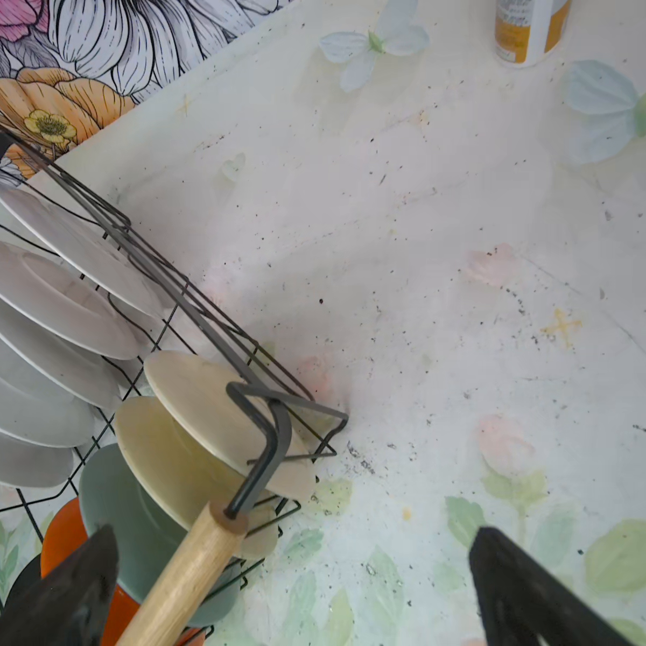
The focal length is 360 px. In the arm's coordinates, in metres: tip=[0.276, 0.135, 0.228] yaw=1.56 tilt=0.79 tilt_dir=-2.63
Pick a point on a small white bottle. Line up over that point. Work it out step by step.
Small white bottle: at (536, 30)
Spot straight below the gripper: (413, 460)
Offset right in the picture ~ 0.112 m
Offset up in the picture ~ 0.295 m
Picture right, in the arm's axes = (cos(yaw), sin(yaw)) = (cos(1.56), sin(1.56)) = (0.011, 1.000)
Picture up, in the arm's axes = (-sin(yaw), cos(yaw)) = (-1.000, 0.011)
Move = offset right * picture right + offset up * picture up = 0.112 * (0.011, 1.000) + 0.295 * (-1.000, 0.011) = (-0.294, 0.115) m
Goal = tip + move = (0.276, 0.135) + (-0.294, 0.115) = (-0.018, 0.250) m
Distance to move = sqrt((-0.294)**2 + 0.115**2) = 0.316 m
Already lined up (within 0.02 m)? 0.316 >= 0.02, so no
